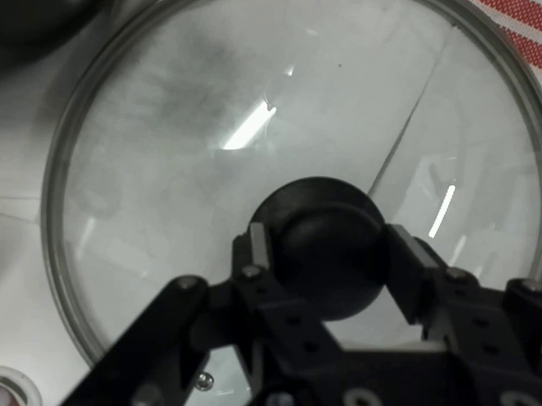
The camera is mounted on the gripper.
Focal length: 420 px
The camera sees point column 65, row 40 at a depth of 19.4 centimetres.
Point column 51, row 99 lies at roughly 19.8 centimetres from the camera.
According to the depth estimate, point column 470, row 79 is 20.3 centimetres from the camera.
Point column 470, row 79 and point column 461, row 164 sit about 4.1 centimetres from each other.
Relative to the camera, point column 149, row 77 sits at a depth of 19.7 centimetres.
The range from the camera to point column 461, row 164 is 21.0 centimetres.
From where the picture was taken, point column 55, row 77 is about 19.7 centimetres away.
